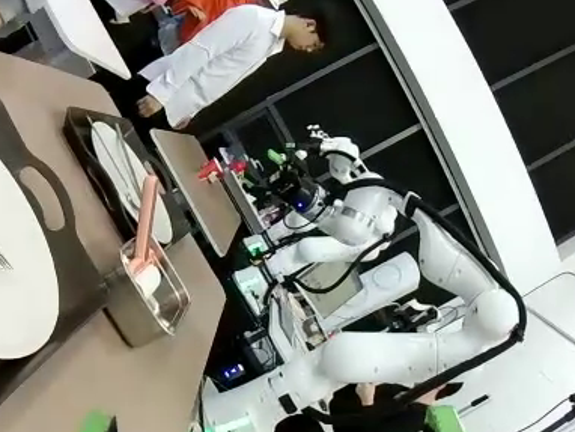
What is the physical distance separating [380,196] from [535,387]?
2.958 metres

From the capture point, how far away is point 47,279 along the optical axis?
49.4 cm

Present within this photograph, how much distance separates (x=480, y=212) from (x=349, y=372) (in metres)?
4.139

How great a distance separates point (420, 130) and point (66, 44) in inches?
169.57

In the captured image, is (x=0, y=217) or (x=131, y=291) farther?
(x=131, y=291)

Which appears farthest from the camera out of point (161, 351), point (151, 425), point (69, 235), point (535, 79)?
point (535, 79)

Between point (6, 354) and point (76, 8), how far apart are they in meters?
1.353

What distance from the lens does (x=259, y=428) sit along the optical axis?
1.117 metres

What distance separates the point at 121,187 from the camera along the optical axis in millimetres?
881

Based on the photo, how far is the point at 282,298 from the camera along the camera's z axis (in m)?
2.855

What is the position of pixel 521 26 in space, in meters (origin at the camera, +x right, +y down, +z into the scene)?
(2.198, -1.821, 4.639)

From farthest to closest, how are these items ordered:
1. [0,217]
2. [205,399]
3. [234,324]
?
1. [234,324]
2. [205,399]
3. [0,217]

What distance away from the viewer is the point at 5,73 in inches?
27.01

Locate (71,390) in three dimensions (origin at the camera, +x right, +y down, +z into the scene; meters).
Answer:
(-0.203, 0.161, 0.466)

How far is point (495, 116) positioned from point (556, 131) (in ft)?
2.253

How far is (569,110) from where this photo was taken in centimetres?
476.2

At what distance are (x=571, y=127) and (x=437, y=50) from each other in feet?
5.021

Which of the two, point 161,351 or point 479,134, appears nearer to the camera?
point 161,351

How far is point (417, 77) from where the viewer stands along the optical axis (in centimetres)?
469.8

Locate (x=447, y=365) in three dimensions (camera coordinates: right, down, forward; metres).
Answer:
(0.337, 0.305, 1.077)

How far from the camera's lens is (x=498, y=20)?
182.64 inches

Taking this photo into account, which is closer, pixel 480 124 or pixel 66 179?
pixel 66 179

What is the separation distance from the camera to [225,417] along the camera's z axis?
1120 mm
